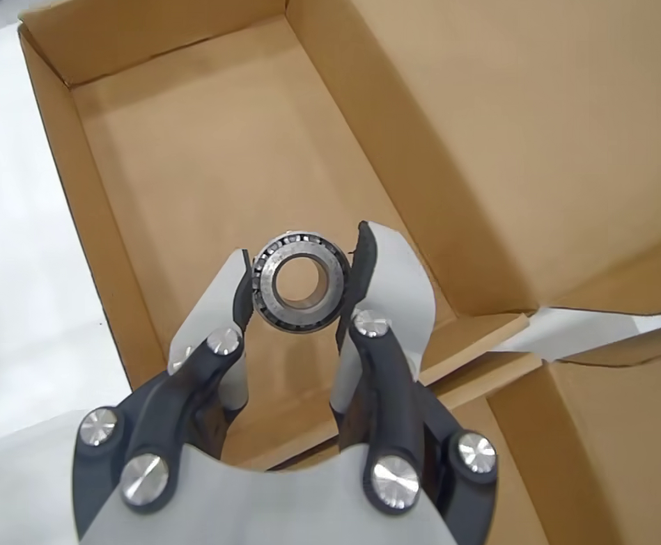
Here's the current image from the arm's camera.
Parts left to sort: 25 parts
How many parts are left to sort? There are 25 parts left to sort.
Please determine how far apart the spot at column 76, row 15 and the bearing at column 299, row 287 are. Roughly 0.246 m.
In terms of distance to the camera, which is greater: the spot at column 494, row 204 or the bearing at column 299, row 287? The bearing at column 299, row 287.
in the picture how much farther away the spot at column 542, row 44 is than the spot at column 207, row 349 Roughly 0.116 m.
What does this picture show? A two-fingered gripper holds a metal roller bearing above an open brown cardboard box, with more cardboard alongside.
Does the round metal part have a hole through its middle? Yes, the round metal part has a hole through its middle.
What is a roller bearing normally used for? It is used to support a rotating shaft or wheel and let it turn with little friction.
